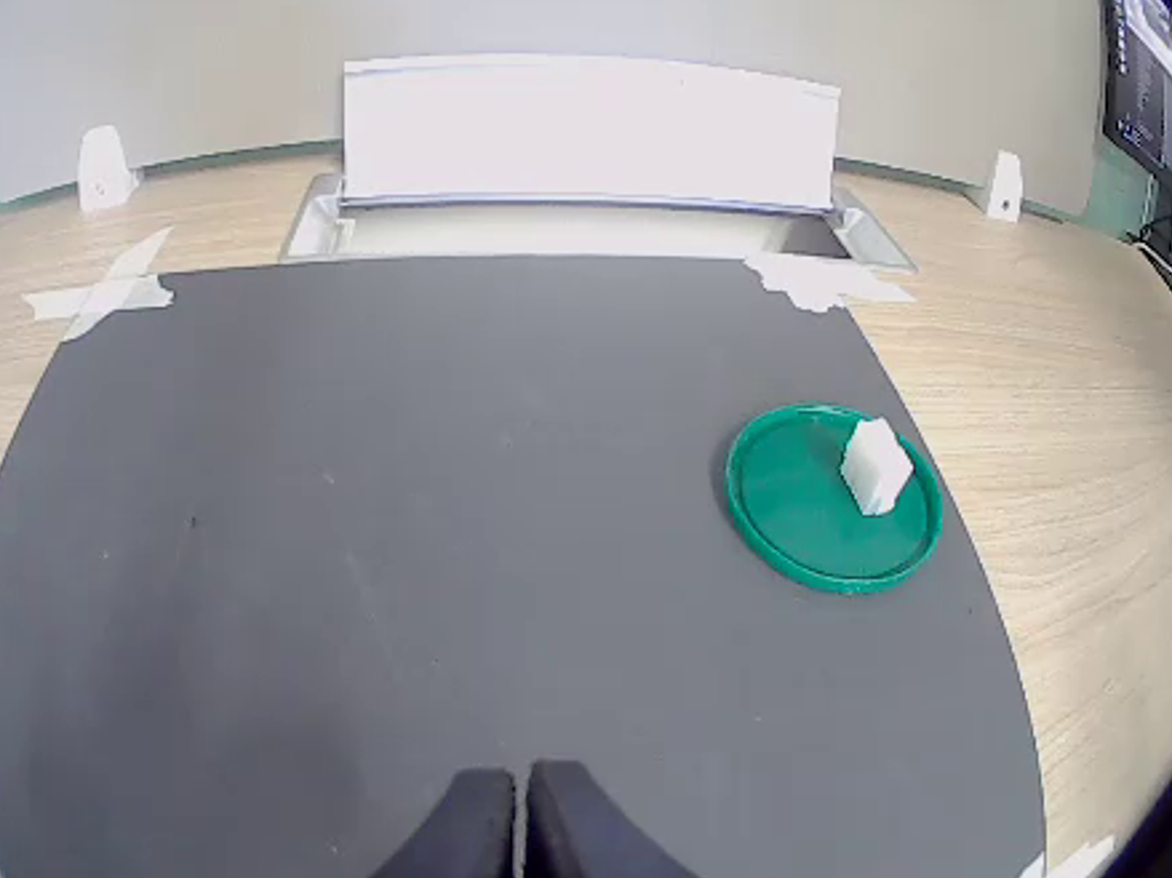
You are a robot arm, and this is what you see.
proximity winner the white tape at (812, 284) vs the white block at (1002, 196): The white tape
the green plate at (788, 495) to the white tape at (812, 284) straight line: 0.151 metres
